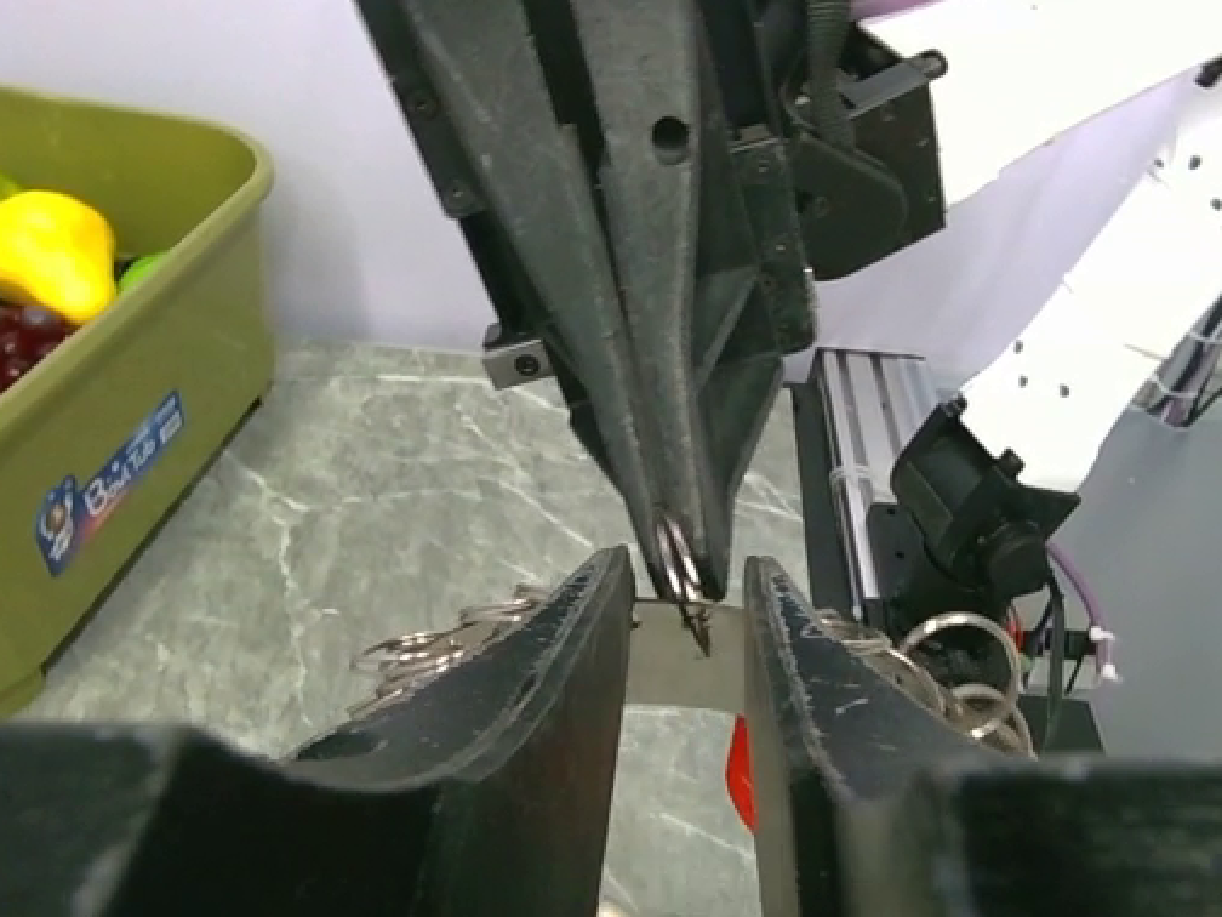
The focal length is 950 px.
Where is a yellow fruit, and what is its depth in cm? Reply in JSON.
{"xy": [37, 248], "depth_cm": 54.8}
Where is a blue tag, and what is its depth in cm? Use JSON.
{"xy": [76, 505], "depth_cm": 44.9}
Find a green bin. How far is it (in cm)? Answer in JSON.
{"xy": [81, 457], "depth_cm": 44.3}
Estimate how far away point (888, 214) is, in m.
0.294
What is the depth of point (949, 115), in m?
0.300
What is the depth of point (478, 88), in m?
0.164
